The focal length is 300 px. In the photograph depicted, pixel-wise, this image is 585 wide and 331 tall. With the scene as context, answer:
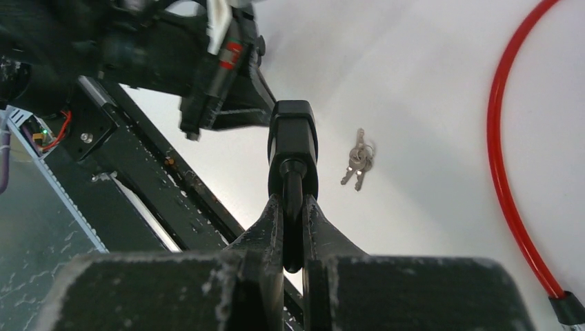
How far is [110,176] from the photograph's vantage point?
1.238 feet

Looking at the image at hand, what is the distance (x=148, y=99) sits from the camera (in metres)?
0.394

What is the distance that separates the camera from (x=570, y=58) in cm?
31.8

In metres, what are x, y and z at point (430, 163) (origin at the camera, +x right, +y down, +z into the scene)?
(0.147, -0.002, 0.323)

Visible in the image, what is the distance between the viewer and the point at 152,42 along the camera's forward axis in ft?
0.625

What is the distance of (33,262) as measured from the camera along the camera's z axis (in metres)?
0.375

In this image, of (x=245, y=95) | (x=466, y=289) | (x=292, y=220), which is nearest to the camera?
(x=466, y=289)

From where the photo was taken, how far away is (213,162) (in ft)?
1.193

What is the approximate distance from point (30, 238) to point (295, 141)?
1.426ft

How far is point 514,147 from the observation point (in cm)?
31.2

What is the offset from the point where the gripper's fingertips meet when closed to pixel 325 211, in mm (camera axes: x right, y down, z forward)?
(35, 33, 183)

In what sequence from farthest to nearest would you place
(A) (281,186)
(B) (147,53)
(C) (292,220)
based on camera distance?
(B) (147,53) > (A) (281,186) > (C) (292,220)

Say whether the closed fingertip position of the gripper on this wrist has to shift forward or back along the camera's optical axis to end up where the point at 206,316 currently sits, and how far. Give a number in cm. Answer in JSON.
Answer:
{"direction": "back", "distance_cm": 11.5}

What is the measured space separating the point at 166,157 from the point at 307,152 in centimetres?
29.6

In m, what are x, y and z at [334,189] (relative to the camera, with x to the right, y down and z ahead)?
(0.045, 0.026, 0.335)

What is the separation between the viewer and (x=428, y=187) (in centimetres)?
31.9

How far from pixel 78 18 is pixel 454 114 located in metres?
0.342

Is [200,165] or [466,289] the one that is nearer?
[466,289]

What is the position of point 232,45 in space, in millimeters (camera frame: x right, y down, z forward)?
(-41, -77, 190)

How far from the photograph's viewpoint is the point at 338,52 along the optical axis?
361mm

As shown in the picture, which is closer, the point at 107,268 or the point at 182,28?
the point at 107,268

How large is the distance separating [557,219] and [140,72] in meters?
0.397

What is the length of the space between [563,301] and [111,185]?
50.0cm

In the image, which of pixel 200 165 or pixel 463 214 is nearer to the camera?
pixel 463 214

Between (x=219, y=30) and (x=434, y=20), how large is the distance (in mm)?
280

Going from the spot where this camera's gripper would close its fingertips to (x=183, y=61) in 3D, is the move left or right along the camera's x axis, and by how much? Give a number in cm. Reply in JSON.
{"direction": "left", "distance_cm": 7.5}

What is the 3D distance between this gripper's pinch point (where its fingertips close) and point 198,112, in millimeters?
115
